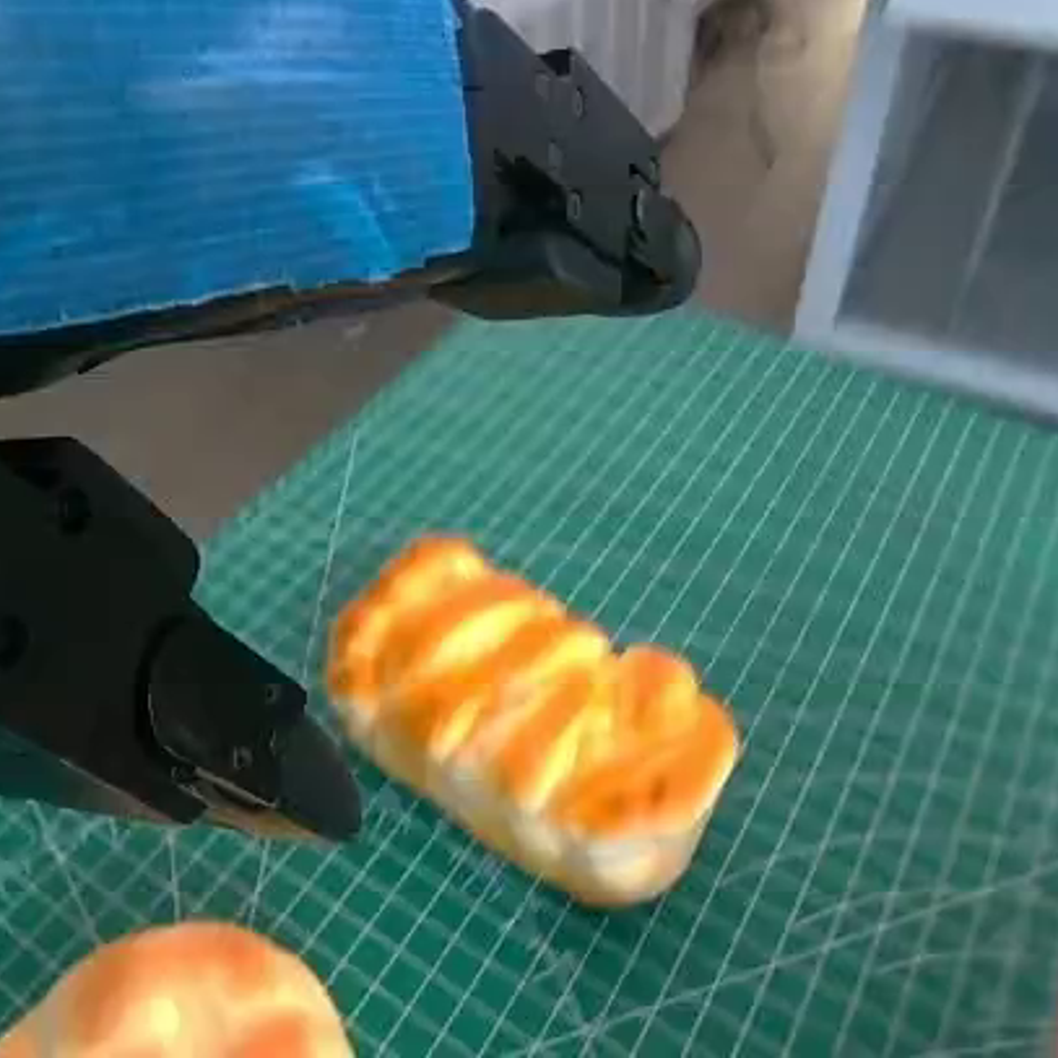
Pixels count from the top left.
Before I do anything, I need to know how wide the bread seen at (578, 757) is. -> roughly 5.9 cm
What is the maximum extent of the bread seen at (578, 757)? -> 10.4 cm.
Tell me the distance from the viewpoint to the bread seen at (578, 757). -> Somewhere near 23.6 cm.
